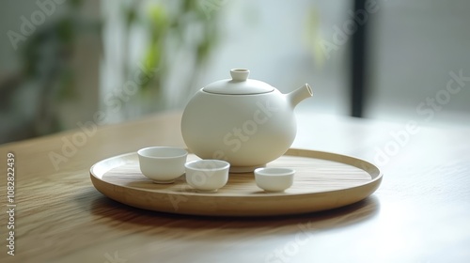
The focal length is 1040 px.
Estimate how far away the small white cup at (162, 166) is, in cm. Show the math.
Edges: (137, 152), (187, 153)
True span ≈ 4.8 cm
Apparent span = √((187 − 137)² + (153 − 152)²) = 50 px
Depth = focal length × true span ÷ apparent span = 1040 × 4.8 ÷ 50 = 99.8 cm
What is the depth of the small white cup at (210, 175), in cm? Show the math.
Edges: (185, 175), (228, 175)
True span ≈ 3.9 cm
Apparent span = 228 − 185 = 43 px
Depth = focal length × true span ÷ apparent span = 1040 × 3.9 ÷ 43 = 94.3 cm
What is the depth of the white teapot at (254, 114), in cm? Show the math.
Edges: (181, 122), (296, 123)
True span ≈ 11.3 cm
Apparent span = √((296 − 181)² + (123 − 122)²) = 115 px
Depth = focal length × true span ÷ apparent span = 1040 × 11.3 ÷ 115 = 102.2 cm
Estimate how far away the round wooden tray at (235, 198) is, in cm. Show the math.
Edges: (93, 185), (382, 179)
True span ≈ 26.8 cm
Apparent span = √((382 − 93)² + (185 − 179)²) = 289 px
Depth = focal length × true span ÷ apparent span = 1040 × 26.8 ÷ 289 = 96.4 cm
